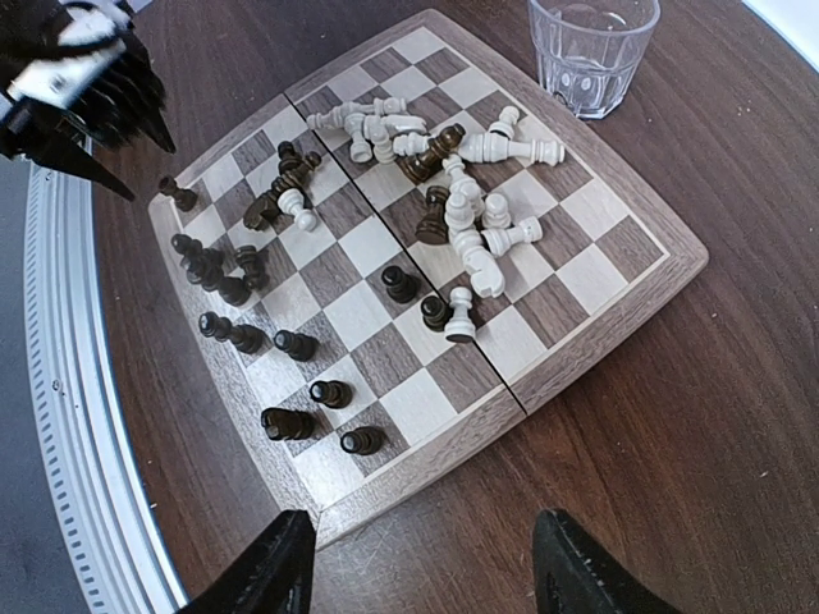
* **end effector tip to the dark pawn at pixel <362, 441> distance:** 120 mm
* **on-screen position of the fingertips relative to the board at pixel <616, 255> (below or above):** Below
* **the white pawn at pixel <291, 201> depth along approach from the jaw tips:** 194 mm
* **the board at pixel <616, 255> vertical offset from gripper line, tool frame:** Up: 22 mm
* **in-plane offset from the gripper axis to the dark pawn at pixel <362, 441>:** Left: 28 mm and down: 59 mm
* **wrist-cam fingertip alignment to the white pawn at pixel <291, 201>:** Left: 79 mm and up: 42 mm
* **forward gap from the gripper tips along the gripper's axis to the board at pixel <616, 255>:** 153 mm
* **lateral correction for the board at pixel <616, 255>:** Right: 109 mm
